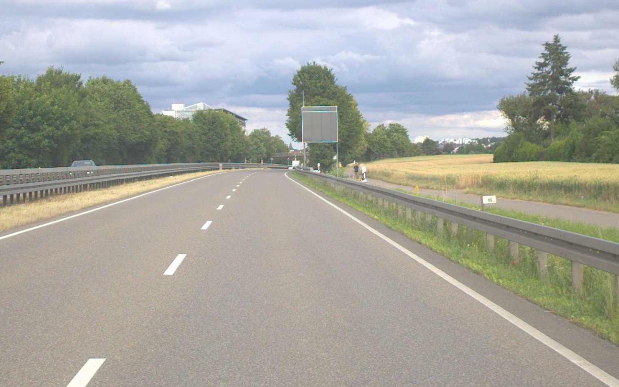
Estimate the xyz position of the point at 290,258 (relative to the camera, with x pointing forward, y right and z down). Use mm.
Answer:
(21710, -286, 991)

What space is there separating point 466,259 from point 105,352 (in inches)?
415

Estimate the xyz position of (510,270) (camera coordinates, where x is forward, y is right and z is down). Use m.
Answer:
(18.41, 2.61, 1.00)

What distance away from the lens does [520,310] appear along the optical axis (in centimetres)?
1438

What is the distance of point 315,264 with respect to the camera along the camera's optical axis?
2028cm

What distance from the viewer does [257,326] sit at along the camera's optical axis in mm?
13067

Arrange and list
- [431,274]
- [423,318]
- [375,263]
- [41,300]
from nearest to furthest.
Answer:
[423,318] → [41,300] → [431,274] → [375,263]

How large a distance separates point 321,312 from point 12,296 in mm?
3652

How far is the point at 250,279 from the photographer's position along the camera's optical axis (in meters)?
18.0

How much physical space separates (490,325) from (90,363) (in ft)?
13.8

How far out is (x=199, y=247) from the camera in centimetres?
2423

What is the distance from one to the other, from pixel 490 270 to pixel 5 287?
635 centimetres

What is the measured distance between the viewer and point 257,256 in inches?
873

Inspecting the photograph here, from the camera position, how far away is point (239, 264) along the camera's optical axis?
20333 millimetres

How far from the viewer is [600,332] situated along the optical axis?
41.1ft

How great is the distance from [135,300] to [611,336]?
5.44 metres

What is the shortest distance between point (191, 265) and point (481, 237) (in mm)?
5652

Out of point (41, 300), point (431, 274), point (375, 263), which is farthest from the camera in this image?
point (375, 263)

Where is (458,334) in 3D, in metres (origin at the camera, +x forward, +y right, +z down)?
(12.30, 1.29, 1.22)

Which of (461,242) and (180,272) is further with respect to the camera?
(461,242)

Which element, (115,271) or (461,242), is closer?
(115,271)

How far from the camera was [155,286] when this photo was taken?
55.9 feet

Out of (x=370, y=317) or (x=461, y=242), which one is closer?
(x=370, y=317)
